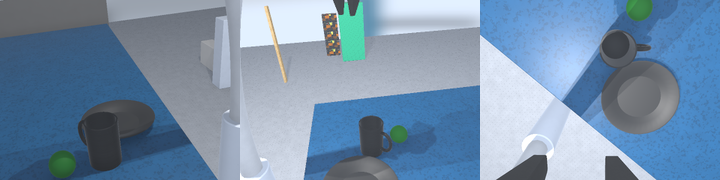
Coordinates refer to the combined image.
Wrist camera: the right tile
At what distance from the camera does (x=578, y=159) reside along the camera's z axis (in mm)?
1434

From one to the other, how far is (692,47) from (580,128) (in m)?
1.023

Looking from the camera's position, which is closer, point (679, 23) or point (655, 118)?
point (679, 23)

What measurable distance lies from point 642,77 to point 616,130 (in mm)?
164

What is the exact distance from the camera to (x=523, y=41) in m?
0.479

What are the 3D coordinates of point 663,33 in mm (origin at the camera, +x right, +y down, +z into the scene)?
(150, -135, 464)

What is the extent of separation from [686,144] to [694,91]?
0.514 feet

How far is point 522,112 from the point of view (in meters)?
1.328

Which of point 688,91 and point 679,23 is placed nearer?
point 679,23

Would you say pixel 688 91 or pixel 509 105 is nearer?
pixel 688 91

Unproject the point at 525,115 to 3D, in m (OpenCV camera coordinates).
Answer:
(-0.503, 0.173, 1.336)

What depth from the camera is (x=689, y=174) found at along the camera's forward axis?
58.7 cm

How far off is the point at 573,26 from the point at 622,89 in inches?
7.68

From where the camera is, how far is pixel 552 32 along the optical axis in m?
0.470

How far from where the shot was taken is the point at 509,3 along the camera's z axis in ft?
1.485

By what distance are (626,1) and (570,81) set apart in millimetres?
232

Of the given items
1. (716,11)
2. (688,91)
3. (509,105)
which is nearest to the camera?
(716,11)

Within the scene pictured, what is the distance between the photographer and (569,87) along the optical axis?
51.2 cm

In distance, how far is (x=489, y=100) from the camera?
1.308 meters

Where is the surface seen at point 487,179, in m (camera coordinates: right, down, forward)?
(-0.854, 0.683, 1.510)

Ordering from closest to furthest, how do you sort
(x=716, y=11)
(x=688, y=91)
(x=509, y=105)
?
1. (x=716, y=11)
2. (x=688, y=91)
3. (x=509, y=105)

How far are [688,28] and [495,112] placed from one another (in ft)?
4.260

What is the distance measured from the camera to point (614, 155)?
1416 mm
